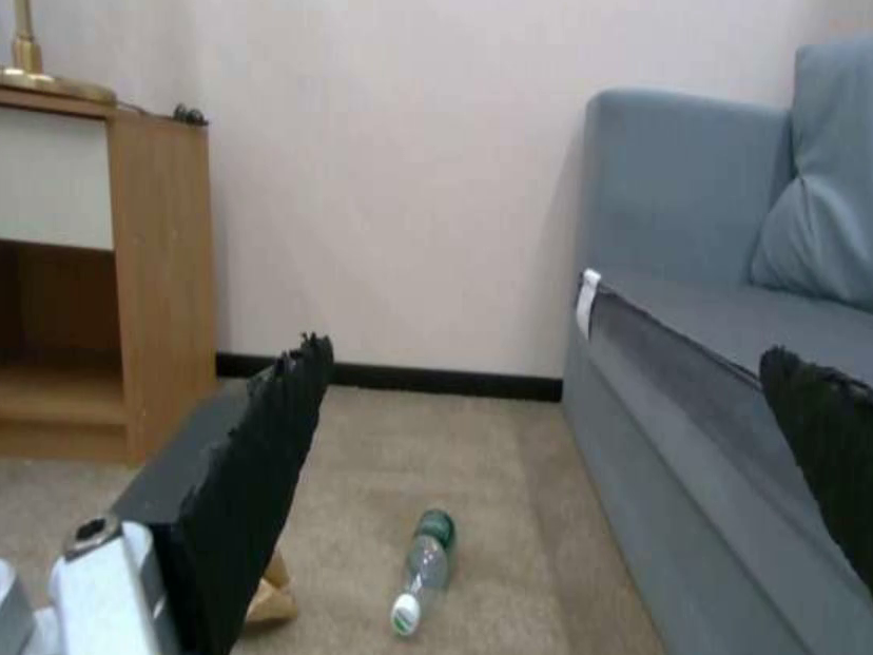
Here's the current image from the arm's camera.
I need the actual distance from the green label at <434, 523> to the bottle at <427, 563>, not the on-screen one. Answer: 5.5 centimetres
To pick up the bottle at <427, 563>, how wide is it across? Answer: 6.2 centimetres
